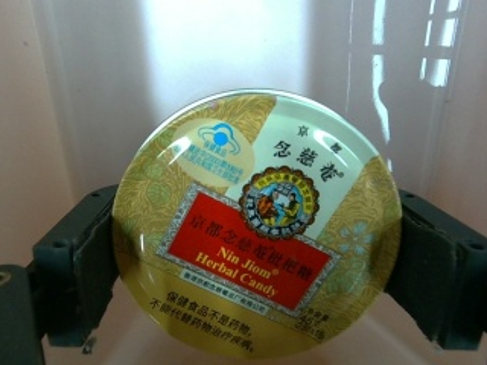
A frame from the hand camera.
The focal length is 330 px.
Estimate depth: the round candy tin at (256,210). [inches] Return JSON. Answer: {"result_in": 2.8}
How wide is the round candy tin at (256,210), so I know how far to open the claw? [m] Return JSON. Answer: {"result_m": 0.063}
